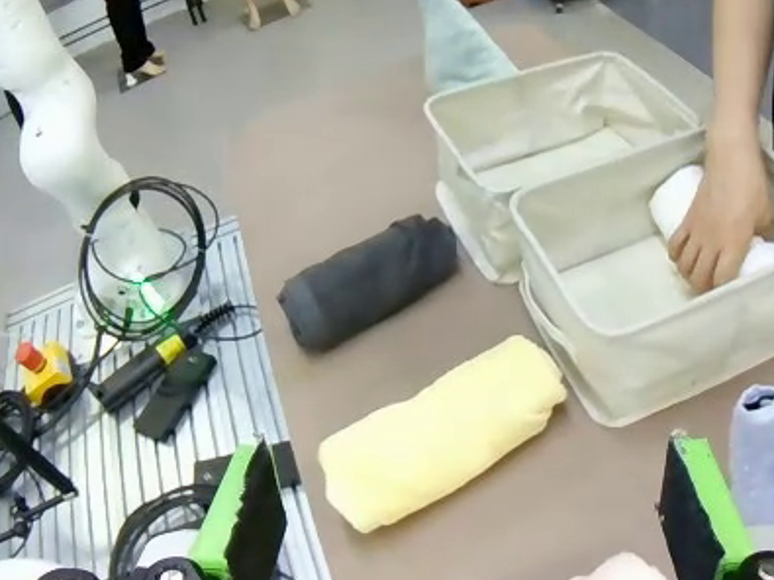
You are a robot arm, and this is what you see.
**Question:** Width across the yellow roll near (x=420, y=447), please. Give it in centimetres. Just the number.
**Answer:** 9.0

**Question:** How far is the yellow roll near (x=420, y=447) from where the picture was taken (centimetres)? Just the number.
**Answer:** 60.1

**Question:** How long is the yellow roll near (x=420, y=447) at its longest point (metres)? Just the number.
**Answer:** 0.235

